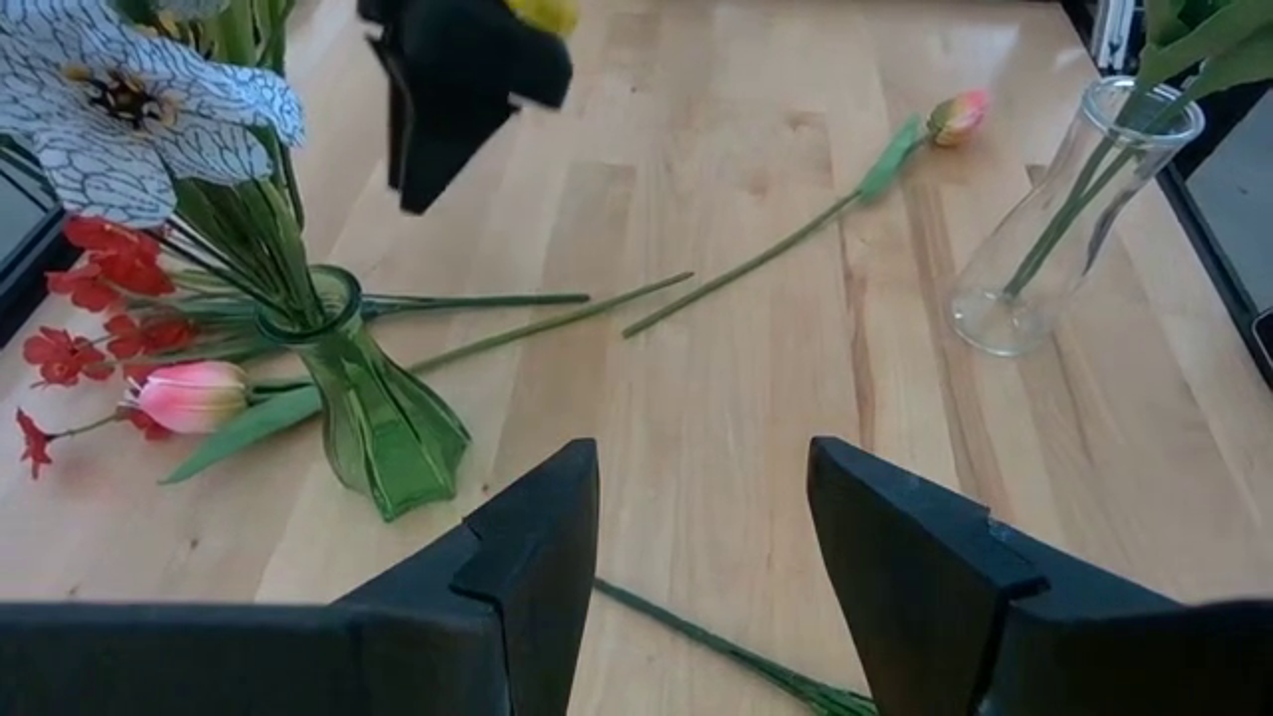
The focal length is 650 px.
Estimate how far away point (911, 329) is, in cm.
38.3
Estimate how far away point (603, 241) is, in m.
0.423
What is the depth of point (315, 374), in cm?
24.0
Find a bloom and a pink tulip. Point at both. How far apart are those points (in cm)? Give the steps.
Bloom: pixel (60, 351), depth: about 34.0 cm
Pink tulip: pixel (191, 394), depth: about 31.3 cm
Gap across the image: about 9.3 cm
Depth gap = 34.0 - 31.3 = 2.7 cm
Straight-line distance = sqrt(gap across the image^2 + depth gap^2) = sqrt(9.3^2 + 2.7^2) = 9.7 cm
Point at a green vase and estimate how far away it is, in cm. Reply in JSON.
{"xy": [394, 436], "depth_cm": 28.7}
